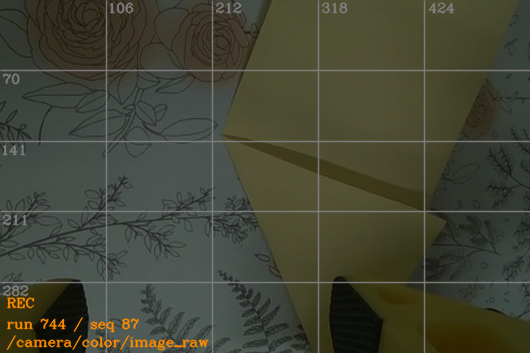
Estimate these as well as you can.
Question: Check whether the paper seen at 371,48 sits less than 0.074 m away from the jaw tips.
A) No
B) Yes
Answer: A

